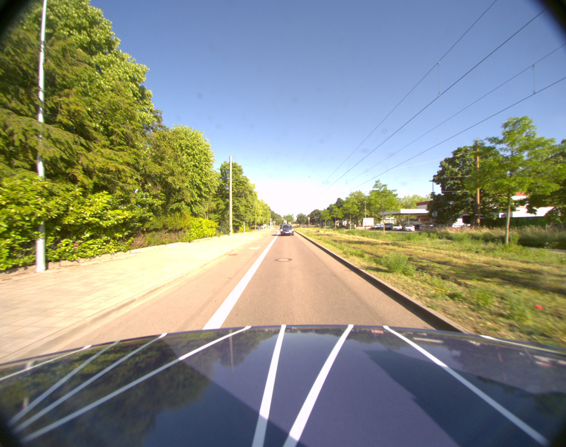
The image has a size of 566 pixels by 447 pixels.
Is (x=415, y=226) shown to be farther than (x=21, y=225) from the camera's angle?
Yes

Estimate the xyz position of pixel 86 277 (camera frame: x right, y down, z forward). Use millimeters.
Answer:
(-5877, 1555, 5922)

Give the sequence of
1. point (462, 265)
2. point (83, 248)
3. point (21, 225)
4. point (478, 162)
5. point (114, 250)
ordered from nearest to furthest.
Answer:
point (21, 225) < point (83, 248) < point (462, 265) < point (114, 250) < point (478, 162)

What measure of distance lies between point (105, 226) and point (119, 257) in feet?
7.17

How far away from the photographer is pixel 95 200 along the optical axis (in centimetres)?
738

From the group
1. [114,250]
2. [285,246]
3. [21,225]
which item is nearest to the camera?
[21,225]

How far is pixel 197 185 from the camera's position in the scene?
21.0 meters

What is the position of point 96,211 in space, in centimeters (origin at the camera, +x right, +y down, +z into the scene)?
(-653, -50, 691)

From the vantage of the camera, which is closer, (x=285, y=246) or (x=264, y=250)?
(x=264, y=250)

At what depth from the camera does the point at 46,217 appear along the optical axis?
18.7 feet

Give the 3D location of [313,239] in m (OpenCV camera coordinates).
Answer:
(2.85, 1.39, 19.53)

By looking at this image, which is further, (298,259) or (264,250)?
(264,250)

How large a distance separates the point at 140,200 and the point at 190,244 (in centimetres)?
584

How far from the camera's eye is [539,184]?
8955 millimetres

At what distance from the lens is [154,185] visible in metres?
11.2

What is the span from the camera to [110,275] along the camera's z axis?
20.4ft

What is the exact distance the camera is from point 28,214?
5.18m

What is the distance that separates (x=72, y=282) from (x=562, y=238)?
24.9m

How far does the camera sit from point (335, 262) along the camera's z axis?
8.57 meters

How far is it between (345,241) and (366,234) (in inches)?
323

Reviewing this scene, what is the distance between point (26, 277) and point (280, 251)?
31.7 ft

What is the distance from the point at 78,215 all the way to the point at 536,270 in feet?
52.0

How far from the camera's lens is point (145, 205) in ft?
32.4
